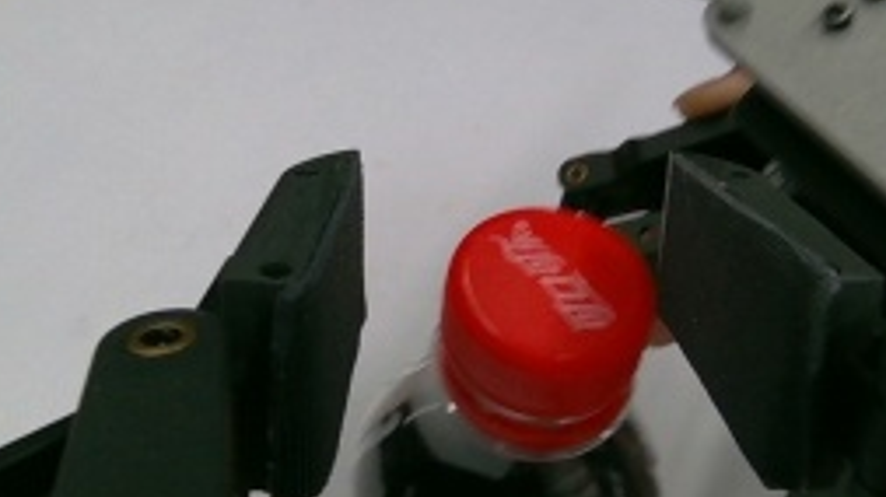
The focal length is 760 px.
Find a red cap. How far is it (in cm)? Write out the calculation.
Position in the image: (548, 306)
Opposite edges: (505, 438), (576, 214)
Span in pixels = sqrt((576 - 505)**2 + (438 - 214)**2) = 235 px
Actual span ~ 3.7 cm
Depth = focal length * actual span / span in pixels = 760 * 3.7 / 235 = 12.0 cm
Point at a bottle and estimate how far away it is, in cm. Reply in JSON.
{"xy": [506, 491], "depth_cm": 12.9}
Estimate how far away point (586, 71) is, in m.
0.447
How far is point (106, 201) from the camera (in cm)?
35.4
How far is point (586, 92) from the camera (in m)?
0.436
